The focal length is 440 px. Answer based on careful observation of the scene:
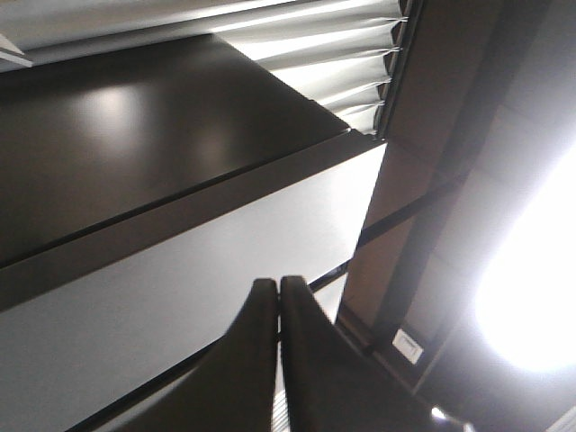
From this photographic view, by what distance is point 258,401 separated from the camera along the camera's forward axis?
64mm

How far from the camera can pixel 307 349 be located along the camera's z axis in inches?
3.17

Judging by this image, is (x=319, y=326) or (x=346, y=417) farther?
(x=319, y=326)

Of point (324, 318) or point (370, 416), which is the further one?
point (324, 318)

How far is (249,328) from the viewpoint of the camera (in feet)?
0.291

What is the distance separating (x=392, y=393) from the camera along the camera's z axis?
0.066 metres

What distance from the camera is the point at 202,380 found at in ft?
0.233

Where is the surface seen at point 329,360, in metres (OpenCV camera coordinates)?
(0.009, 0.029, 0.077)

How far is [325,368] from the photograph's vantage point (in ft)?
0.243

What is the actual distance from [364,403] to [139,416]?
3.1cm

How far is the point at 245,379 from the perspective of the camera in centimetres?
7.1

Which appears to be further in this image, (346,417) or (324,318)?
(324,318)

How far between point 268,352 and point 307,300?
2.2 cm

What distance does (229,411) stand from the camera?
0.061 meters

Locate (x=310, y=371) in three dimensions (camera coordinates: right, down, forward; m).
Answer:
(0.006, 0.029, 0.073)

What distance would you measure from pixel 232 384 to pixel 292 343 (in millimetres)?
20

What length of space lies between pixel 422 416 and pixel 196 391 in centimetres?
3.3
